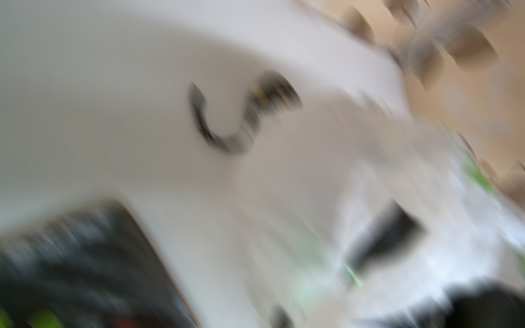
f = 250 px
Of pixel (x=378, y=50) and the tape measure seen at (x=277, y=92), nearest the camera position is the tape measure seen at (x=277, y=92).
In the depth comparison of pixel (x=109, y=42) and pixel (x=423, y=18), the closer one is pixel (x=109, y=42).
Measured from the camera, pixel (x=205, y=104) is 33.9 cm away.
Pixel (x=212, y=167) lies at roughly 31.8 cm from the camera.
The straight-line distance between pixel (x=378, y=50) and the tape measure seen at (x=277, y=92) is 44.5 cm.
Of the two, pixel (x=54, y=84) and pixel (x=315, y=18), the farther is pixel (x=315, y=18).
